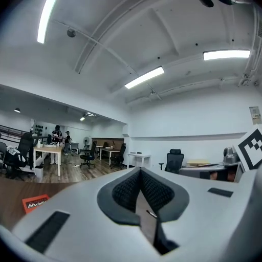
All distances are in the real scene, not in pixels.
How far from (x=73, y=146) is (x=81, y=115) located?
7.730 ft

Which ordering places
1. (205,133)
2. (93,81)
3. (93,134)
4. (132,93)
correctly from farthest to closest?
(93,134) > (132,93) > (93,81) > (205,133)

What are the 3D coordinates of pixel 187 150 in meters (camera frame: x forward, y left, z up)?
(2.012, -1.758, -0.629)

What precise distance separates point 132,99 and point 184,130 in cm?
244.3

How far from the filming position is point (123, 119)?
11.281ft

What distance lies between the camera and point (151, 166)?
2746 mm

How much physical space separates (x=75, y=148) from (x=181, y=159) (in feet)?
21.308

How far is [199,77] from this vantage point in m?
1.518

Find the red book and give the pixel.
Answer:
(36, 203)

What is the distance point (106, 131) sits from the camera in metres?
5.171

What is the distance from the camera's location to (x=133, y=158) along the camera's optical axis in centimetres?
339.9

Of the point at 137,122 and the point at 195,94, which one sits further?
the point at 137,122

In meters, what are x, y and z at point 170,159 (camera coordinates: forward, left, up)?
(1.944, -1.096, -0.830)

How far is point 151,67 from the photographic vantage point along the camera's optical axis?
1.821 m

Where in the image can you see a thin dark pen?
[150, 213]

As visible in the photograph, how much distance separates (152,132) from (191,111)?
1.549 metres

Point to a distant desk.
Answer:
(51, 149)

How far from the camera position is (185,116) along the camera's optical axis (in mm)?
2129

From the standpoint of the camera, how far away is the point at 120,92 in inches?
121.54

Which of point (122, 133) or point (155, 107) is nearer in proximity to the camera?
point (155, 107)
